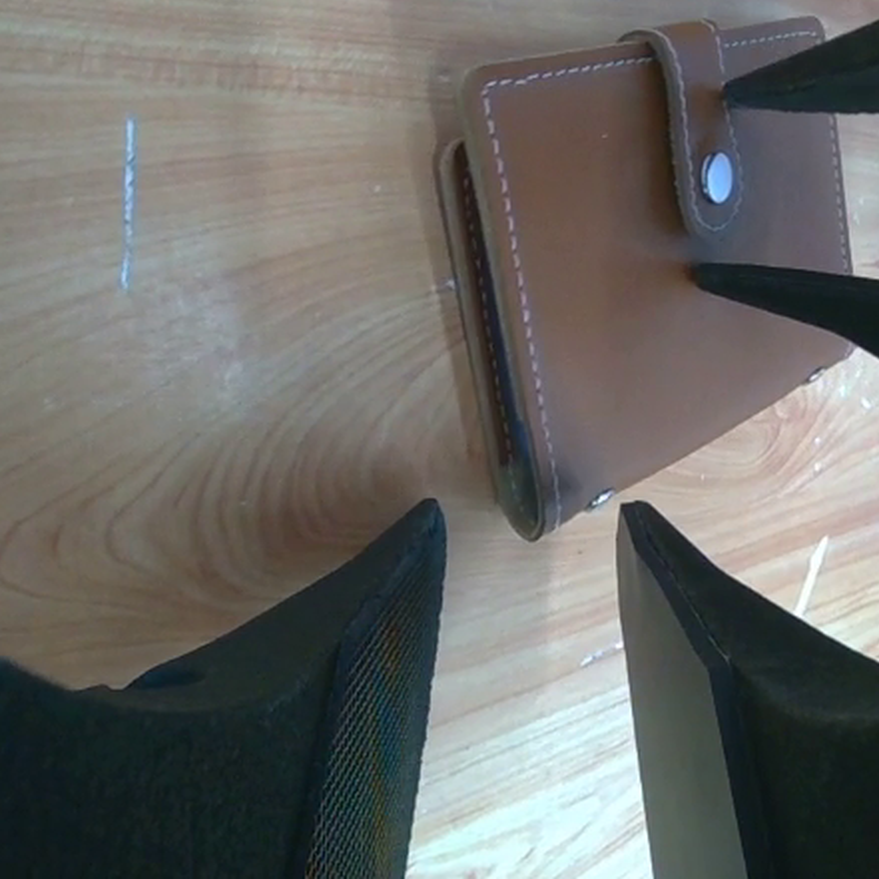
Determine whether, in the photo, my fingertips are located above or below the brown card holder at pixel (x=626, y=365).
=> Below.
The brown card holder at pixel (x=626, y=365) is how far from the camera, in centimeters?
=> 15.9
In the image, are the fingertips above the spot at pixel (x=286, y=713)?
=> Yes.
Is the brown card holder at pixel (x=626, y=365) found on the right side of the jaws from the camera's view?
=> Yes.
